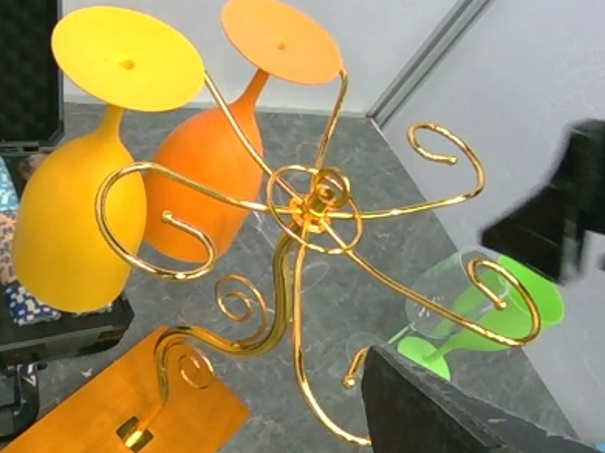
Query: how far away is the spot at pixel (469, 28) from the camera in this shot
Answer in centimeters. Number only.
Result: 104.1
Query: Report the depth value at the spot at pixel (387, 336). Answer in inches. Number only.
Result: 32.1
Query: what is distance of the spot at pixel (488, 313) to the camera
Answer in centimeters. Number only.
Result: 67.2
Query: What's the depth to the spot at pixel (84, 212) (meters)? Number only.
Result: 0.353
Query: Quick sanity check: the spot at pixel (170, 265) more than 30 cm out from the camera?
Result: Yep.
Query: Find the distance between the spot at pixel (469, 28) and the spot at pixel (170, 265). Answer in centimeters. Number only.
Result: 59.8
